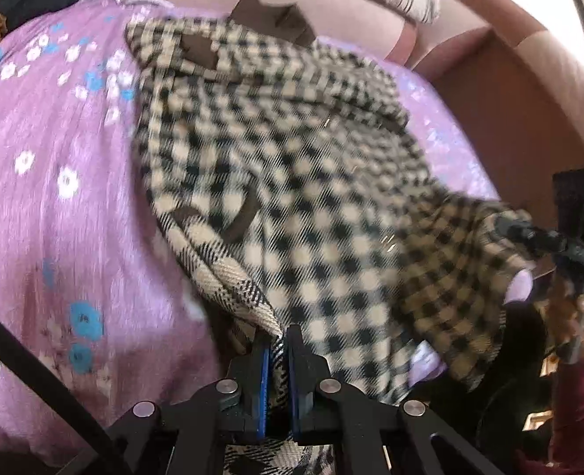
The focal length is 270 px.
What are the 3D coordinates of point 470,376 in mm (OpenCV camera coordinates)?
(162, 118, 179)

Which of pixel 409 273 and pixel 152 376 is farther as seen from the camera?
pixel 409 273

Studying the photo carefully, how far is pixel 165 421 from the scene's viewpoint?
2.21 inches

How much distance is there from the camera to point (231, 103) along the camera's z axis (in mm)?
270

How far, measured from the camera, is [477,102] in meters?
0.627

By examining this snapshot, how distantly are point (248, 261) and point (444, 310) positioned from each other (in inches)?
7.34

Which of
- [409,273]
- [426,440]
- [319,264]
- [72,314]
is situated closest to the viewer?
[426,440]

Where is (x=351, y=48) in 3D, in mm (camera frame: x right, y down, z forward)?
(157, -488, 561)

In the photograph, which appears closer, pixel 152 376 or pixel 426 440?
pixel 426 440

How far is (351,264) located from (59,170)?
25.3 centimetres

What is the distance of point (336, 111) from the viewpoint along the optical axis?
1.097 ft

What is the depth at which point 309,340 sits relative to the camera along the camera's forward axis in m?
0.184

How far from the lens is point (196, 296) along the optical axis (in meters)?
0.162

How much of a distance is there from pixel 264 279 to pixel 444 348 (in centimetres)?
17.7

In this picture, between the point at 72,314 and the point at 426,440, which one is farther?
the point at 72,314

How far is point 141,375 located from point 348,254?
17.4cm

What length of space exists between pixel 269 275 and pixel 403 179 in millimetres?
249

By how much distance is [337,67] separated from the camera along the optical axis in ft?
1.286

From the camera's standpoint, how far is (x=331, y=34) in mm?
550

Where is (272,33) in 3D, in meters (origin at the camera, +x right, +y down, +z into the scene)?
(-0.029, -0.360, 0.373)

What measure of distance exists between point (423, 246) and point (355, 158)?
12.7 centimetres

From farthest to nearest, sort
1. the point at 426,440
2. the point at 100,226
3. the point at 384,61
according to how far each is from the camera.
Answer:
the point at 384,61
the point at 100,226
the point at 426,440

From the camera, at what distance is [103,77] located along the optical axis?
8.53 inches
